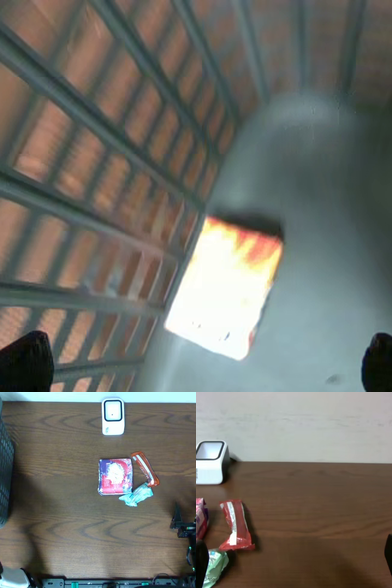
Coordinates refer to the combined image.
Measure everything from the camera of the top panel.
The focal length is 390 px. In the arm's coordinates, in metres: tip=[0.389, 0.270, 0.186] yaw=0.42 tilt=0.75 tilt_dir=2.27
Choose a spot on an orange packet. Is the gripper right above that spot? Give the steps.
Orange packet: pixel (224, 289)
Where the gripper would land: (267, 336)
Gap right in the picture ~ -0.024 m
Gap up in the picture ~ 0.028 m
Picture right, in the arm's axes = (cos(yaw), sin(yaw)) = (cos(0.42), sin(0.42)) = (0.913, 0.408)
Picture up, in the arm's axes = (-sin(yaw), cos(yaw)) = (-0.408, 0.913)
Move = gap right * picture right + gap up * picture up = -0.024 * (0.913, 0.408) + 0.028 * (-0.408, 0.913) = (-0.033, 0.016) m
New position = tip + move = (0.389, 0.270) + (-0.033, 0.016) = (0.356, 0.286) m
Length of the move = sqrt((-0.033)**2 + 0.016**2) = 0.037 m
Lined up (within 0.02 m)? 0.037 >= 0.02, so no
